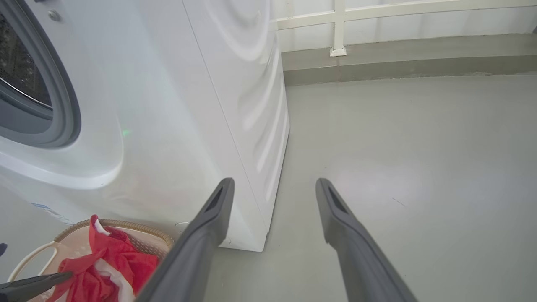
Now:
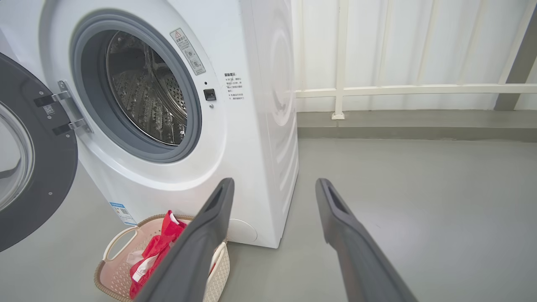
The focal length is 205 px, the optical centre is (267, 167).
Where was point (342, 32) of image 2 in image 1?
out of view
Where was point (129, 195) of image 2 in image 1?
[42, 194]
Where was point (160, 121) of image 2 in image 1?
hidden
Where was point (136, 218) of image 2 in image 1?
[71, 220]
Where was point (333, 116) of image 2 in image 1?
[331, 52]
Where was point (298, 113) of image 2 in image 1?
[283, 52]
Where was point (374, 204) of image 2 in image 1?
[393, 170]
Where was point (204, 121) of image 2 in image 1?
[67, 58]
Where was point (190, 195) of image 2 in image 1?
[112, 194]
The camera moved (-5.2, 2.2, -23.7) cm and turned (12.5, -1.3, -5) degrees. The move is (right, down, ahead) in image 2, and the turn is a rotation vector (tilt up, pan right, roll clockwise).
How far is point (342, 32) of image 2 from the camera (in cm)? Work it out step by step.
Match in image 1: out of view, so can't triangulate
Depth ≈ 111.0 cm
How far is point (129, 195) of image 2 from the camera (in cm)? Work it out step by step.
Match in image 1: (42, 194)
Lens distortion: too large to triangulate
Depth ≈ 67.3 cm
